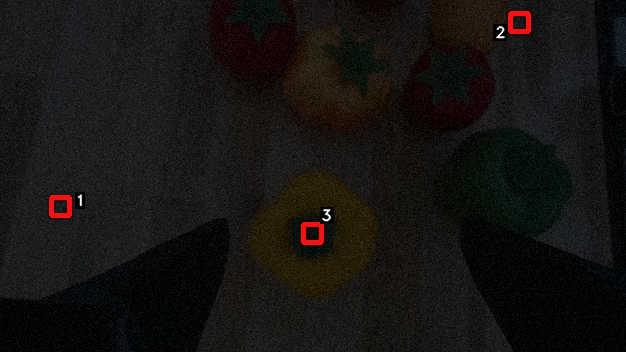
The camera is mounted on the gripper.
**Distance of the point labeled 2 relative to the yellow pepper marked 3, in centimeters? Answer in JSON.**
{"value_cm": 31.1}

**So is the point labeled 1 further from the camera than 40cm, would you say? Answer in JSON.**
{"value": false}

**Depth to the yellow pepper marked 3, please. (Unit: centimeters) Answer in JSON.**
{"value_cm": 17.7}

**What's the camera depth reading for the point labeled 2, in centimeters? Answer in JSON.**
{"value_cm": 31.5}

